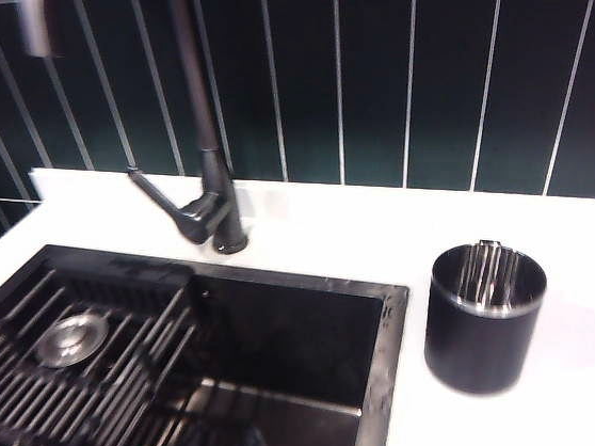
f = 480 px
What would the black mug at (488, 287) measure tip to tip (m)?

Maybe 0.131 m.

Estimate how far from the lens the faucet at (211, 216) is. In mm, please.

It's roughly 564 mm from the lens.

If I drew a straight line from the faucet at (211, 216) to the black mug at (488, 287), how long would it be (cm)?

Estimated: 30.4 cm.

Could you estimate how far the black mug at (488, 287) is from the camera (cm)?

42.7 cm.

